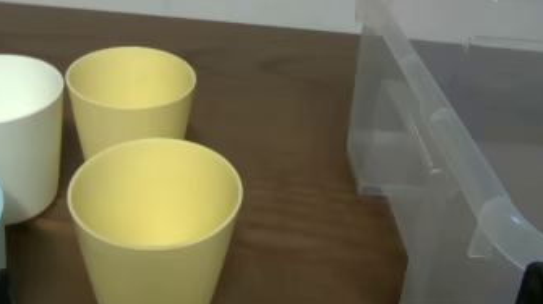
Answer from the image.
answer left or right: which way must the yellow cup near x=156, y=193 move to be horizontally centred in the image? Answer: Right
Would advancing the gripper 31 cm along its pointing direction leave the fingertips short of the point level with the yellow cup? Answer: No
